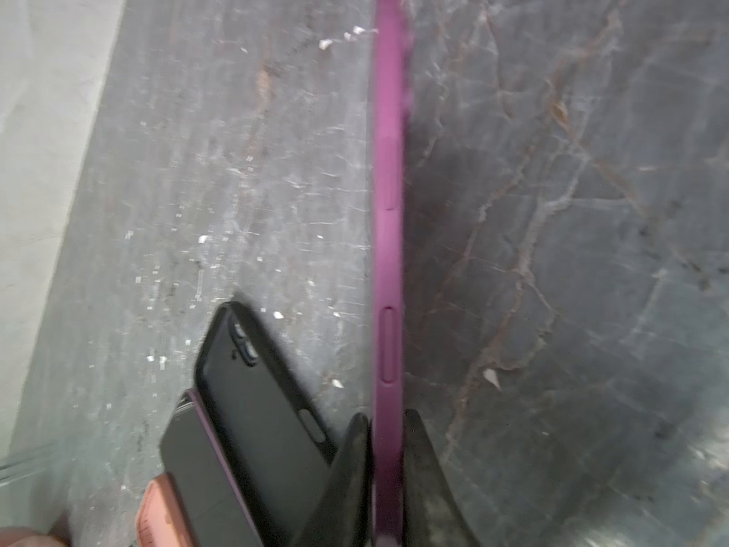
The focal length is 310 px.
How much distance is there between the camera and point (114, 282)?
0.356m

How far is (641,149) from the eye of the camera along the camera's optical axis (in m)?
0.090

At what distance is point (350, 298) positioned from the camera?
0.159 m

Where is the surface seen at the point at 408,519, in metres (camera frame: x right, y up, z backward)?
(0.010, -0.048, -0.066)

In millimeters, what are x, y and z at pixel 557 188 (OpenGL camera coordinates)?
(69, 29, -104)

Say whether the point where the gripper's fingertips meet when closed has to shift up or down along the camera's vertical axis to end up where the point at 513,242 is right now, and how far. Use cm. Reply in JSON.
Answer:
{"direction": "up", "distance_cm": 5.8}

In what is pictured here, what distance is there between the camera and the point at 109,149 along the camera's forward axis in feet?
1.267

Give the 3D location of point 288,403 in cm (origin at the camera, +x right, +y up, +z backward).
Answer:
(-4.1, -6.6, -17.4)

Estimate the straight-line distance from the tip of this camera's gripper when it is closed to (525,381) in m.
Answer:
0.055

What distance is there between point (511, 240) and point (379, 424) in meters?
0.080

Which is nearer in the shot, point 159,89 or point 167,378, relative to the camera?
point 167,378

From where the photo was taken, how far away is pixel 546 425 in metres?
0.105

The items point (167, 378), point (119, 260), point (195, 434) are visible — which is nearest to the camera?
point (195, 434)

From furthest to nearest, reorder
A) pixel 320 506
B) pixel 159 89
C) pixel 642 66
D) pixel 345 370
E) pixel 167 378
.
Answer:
pixel 159 89
pixel 167 378
pixel 345 370
pixel 642 66
pixel 320 506

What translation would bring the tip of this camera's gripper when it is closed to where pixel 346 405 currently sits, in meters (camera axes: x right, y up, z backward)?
(-0.015, -0.015, -0.061)

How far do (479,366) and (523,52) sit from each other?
0.116m

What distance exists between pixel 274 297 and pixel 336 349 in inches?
2.22

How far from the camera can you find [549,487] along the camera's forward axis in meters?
0.105

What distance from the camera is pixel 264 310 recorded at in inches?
7.86

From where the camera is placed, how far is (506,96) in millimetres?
115

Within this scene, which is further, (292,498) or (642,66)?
(292,498)

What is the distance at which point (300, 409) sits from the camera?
6.84 inches

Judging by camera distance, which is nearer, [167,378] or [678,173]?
[678,173]

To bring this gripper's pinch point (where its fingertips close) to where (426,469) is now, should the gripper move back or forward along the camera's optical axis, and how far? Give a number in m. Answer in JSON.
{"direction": "back", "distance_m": 0.023}

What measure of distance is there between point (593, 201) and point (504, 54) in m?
0.065

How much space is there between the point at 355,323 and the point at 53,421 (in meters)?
0.562

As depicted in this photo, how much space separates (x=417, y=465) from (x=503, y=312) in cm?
6.5
